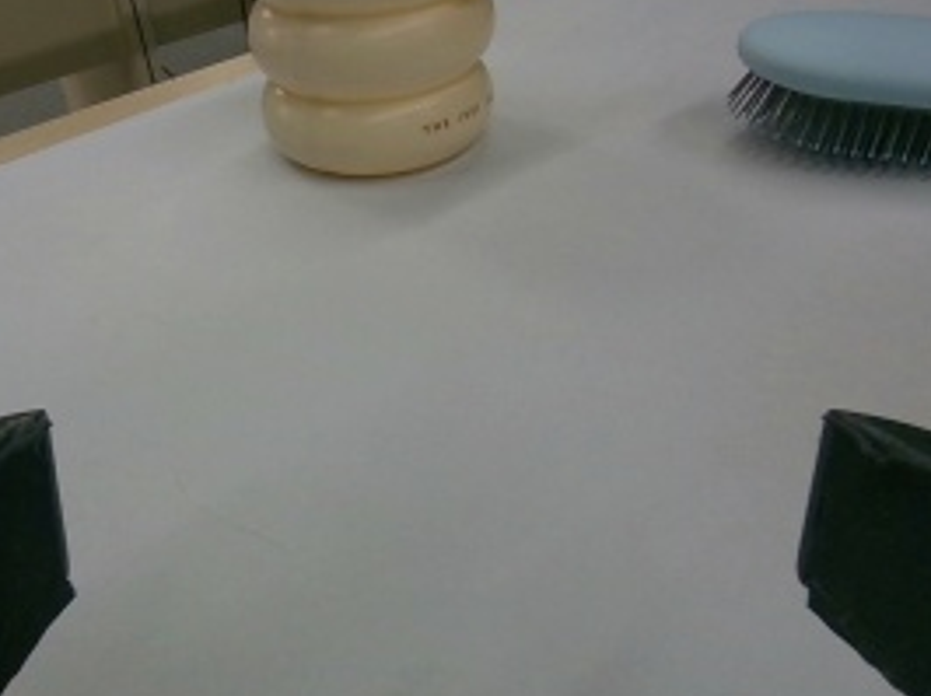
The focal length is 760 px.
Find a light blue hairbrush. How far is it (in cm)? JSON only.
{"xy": [873, 89], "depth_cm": 28.2}
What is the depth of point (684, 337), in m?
0.232
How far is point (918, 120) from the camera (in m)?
0.297
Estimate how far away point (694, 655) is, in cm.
15.5
